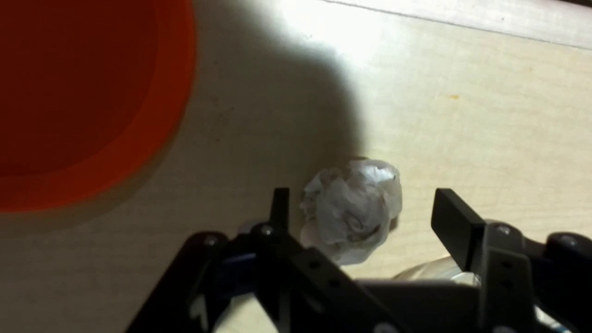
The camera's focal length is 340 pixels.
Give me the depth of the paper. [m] 0.166
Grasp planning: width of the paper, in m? 0.054
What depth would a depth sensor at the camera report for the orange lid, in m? 0.150
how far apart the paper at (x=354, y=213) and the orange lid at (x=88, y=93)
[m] 0.133
